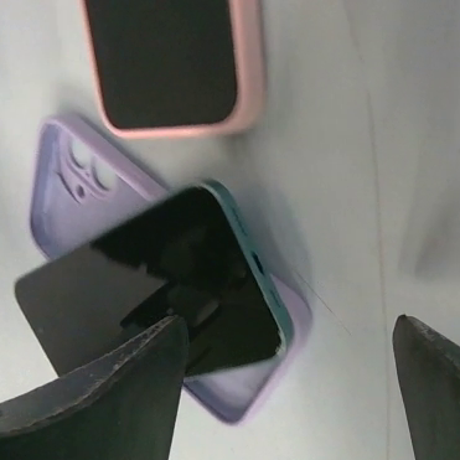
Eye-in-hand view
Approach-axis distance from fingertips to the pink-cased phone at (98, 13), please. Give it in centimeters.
Approx. 10.4 centimeters
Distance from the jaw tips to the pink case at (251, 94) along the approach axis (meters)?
Approx. 0.063 meters
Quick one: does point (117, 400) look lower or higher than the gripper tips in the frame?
Lower
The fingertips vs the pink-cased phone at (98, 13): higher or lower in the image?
Lower
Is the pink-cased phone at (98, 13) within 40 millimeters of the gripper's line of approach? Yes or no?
No
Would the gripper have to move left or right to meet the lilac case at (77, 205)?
Left
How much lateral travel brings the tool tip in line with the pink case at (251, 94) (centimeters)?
Left: 1.3 centimeters
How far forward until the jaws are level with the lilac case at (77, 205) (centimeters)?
Approx. 9.1 centimeters
